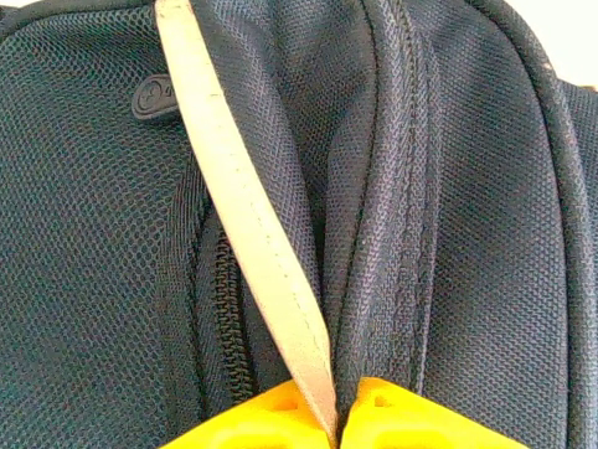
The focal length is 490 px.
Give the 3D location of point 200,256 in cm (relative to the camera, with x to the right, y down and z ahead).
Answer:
(-2.2, 0.7, 11.1)

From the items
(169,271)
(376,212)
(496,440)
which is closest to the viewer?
(496,440)

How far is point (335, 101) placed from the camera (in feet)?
0.335

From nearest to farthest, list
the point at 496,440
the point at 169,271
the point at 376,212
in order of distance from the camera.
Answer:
the point at 496,440 < the point at 376,212 < the point at 169,271

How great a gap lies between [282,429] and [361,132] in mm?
55

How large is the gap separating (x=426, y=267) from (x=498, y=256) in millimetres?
18

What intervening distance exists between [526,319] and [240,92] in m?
0.075

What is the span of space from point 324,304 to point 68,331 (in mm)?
67

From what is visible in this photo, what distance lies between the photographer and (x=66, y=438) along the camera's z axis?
0.110m

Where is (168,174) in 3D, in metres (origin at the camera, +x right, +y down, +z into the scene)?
(-0.031, -0.012, 0.119)

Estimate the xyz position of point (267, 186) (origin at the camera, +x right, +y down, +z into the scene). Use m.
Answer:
(-0.006, -0.007, 0.091)

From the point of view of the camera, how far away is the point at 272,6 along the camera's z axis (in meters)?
0.109

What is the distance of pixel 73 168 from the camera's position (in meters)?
0.124

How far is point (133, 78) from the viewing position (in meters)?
0.124

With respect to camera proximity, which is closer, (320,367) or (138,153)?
(320,367)

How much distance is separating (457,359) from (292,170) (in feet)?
0.171

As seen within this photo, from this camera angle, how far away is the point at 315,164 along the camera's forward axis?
0.105 m

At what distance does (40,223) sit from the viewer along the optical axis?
12.3cm

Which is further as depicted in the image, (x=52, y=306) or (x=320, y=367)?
(x=52, y=306)

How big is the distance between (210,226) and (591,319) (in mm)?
86

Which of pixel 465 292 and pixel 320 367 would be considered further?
pixel 465 292

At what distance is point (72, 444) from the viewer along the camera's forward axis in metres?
0.110

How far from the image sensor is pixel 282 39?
0.110m
